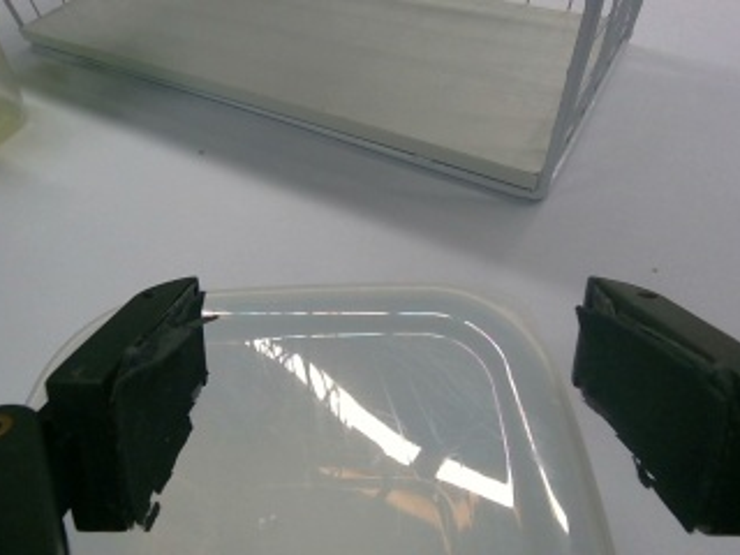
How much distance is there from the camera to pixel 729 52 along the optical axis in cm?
29.6

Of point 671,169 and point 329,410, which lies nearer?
point 329,410

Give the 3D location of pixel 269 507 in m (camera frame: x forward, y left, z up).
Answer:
(0.160, 0.033, -0.074)

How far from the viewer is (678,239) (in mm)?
216

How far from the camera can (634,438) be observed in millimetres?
82

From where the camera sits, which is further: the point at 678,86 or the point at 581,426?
the point at 678,86

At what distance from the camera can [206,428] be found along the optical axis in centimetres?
17.7

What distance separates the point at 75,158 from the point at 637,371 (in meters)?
0.302

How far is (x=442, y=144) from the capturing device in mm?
239

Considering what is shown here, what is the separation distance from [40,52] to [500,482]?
42.2cm

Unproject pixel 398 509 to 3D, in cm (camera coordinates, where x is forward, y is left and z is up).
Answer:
(15.8, -0.9, -7.3)

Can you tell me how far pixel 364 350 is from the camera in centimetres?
19.4

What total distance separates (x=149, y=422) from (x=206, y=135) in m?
0.242

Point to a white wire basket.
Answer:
(583, 93)

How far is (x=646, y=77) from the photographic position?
28.7 cm

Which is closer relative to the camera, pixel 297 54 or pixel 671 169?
pixel 671 169

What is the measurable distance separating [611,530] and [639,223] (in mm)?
129

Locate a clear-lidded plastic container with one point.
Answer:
(375,440)

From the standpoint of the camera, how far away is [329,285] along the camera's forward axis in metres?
0.213
